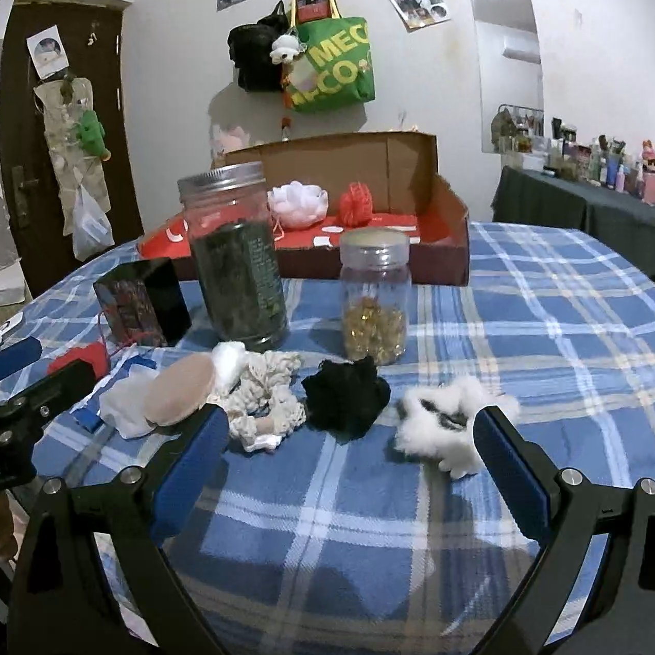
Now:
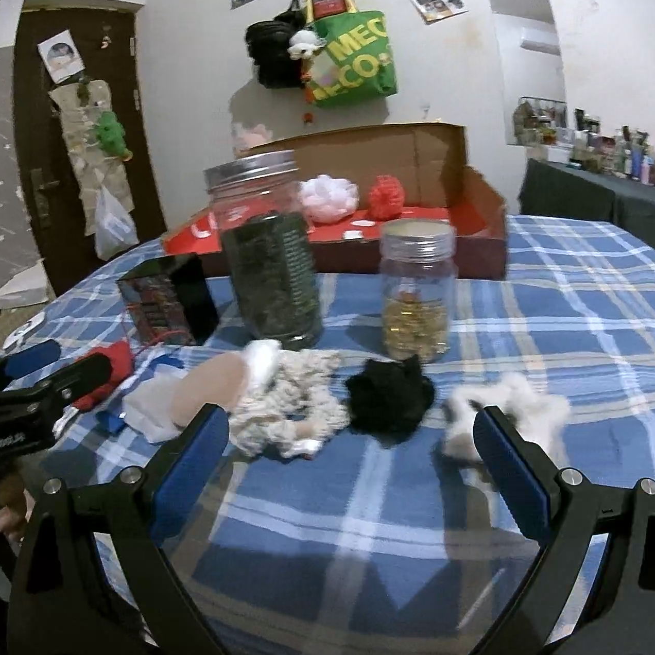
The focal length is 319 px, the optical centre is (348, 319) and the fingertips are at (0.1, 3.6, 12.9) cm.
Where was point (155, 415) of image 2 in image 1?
[129, 413]
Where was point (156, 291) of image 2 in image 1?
[131, 294]
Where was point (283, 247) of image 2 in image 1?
[249, 254]
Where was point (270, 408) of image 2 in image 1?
[234, 405]
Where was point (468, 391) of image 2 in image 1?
[422, 391]
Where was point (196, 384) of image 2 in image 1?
[167, 384]
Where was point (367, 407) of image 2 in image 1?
[324, 405]
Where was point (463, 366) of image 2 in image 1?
[419, 368]
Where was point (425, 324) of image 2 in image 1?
[382, 328]
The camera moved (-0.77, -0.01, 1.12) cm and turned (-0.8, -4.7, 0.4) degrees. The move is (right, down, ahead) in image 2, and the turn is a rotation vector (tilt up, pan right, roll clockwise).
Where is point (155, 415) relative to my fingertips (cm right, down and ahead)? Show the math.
Same point in image 1: (129, 413)
Lens distortion: too large to triangulate
Estimated depth ≈ 15.6 cm
Right of the camera ≈ -11.3 cm
Down from the camera ≈ 5.7 cm
Offset = (right, down, depth) - fingertips = (-11.3, 5.7, 15.6) - (0.1, 3.6, 12.9) = (-11.4, 2.1, 2.7) cm
Between the fingers? no
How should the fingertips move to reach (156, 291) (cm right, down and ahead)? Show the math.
Same point in image 1: (131, 294)
Lens distortion: too large to triangulate
Estimated depth ≈ 20.4 cm
Right of the camera ≈ -14.2 cm
Down from the camera ≈ -2.1 cm
Offset = (right, down, depth) - fingertips = (-14.2, -2.1, 20.4) - (0.1, 3.6, 12.9) = (-14.3, -5.7, 7.5) cm
Between the fingers? no
